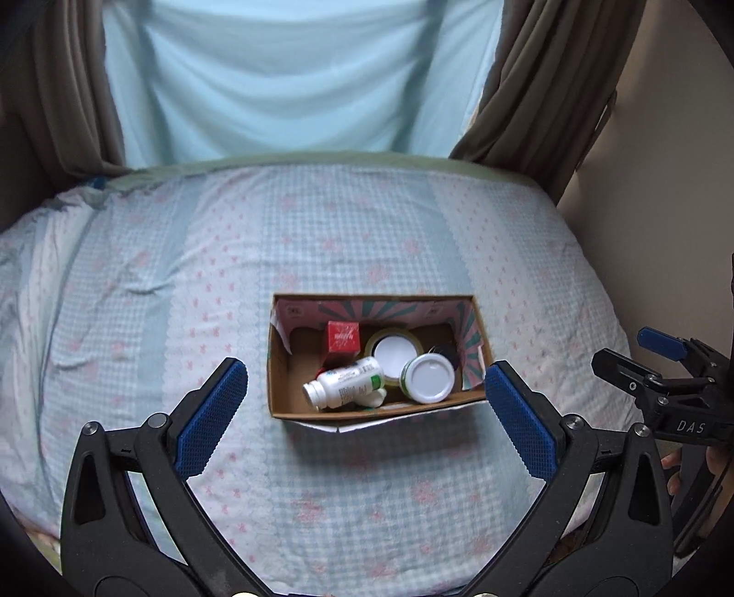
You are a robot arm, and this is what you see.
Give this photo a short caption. Gripper reaching toward items on a bed
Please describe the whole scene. An open cardboard box holding a few small items sits on a bed with a patterned cover, between two dark gripper fingers with blue pads. Behind the bed hangs a light blue cloth with dark curtains on both sides, and part of another gripper shows at the right.
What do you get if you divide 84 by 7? Dividing 84 by 7 gives 12.
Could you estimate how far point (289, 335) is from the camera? 442 mm.
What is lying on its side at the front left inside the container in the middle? It is a white bottle with a white cap and some green on its label.
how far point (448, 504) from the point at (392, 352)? 277 mm.
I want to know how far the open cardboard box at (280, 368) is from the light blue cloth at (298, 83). 827 mm.
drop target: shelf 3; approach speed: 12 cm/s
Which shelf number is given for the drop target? Shelf 3
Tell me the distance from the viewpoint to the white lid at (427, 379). 357 mm.
